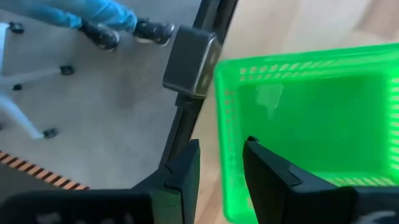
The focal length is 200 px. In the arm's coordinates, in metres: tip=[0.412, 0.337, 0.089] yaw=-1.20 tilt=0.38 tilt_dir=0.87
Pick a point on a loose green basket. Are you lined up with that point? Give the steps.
Loose green basket: at (312, 131)
Where the gripper would land: (226, 139)
Error right in the image ~ 0.072 m
Error up in the image ~ 0.000 m
Image right, in the arm's axes = (cos(yaw), sin(yaw)) = (cos(-1.20), sin(-1.20)) = (0.362, -0.932)
Image up, in the arm's axes = (-sin(yaw), cos(yaw)) = (0.932, 0.362)
Move = error right * image right + error up * image up = 0.072 * (0.362, -0.932) + 0.000 * (0.932, 0.362) = (0.026, -0.067) m
New position = tip + move = (0.412, 0.337) + (0.026, -0.067) = (0.438, 0.270) m
Distance to move = sqrt(0.026**2 + (-0.067)**2) = 0.072 m
Lined up (within 0.02 m)? 0.072 >= 0.02, so no
